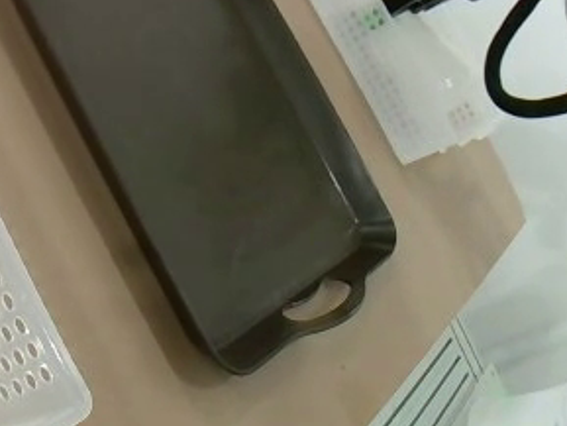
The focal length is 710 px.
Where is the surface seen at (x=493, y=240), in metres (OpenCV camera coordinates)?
(0.277, 0.033, 0.909)

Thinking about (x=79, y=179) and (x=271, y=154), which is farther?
(x=271, y=154)

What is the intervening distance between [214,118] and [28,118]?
0.17m

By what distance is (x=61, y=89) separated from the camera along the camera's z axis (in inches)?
17.11

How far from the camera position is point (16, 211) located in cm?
38.2

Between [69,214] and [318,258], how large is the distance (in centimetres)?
24.1

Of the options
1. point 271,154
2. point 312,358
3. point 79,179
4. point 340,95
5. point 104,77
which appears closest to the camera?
point 79,179

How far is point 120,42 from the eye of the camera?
1.651 ft

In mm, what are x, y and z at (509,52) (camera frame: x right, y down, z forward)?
(532, -378, 1586)

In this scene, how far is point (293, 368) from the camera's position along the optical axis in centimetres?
51.6

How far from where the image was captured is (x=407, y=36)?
762 millimetres

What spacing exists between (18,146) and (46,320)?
0.504 feet

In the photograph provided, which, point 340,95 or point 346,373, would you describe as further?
point 340,95

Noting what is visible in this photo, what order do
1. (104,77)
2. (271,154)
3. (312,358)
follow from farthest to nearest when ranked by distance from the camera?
(271,154) → (312,358) → (104,77)

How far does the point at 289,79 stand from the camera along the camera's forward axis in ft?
2.12

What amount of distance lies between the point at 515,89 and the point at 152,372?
140.2 cm

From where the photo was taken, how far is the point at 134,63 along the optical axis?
19.91 inches

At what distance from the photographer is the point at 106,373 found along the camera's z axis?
0.39 m

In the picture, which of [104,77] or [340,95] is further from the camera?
[340,95]

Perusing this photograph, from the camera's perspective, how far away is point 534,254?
66.47 inches

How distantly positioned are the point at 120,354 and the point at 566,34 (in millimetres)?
1425

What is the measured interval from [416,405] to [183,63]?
0.55m

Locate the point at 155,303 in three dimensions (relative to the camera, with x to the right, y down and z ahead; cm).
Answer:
(-8.0, 5.6, 43.8)
